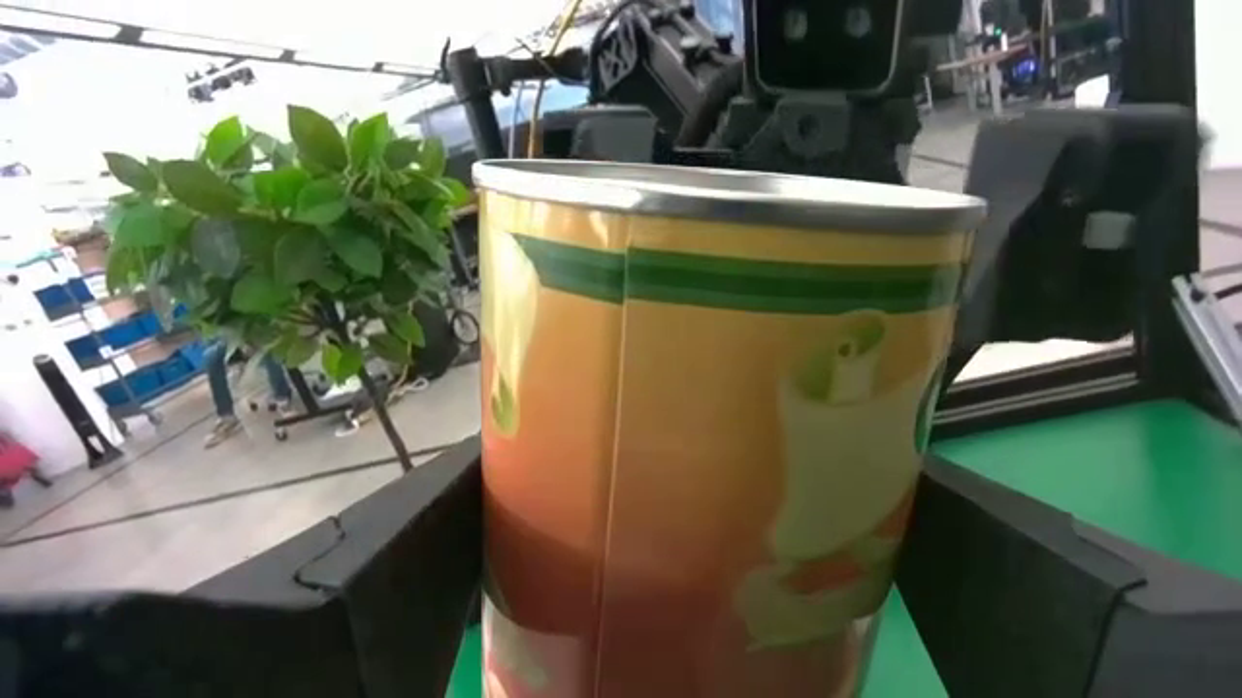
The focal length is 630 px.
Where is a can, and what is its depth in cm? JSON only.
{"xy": [722, 303], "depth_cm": 6.5}
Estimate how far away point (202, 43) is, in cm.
324.2
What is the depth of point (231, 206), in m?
0.35
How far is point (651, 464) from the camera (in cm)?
7.1
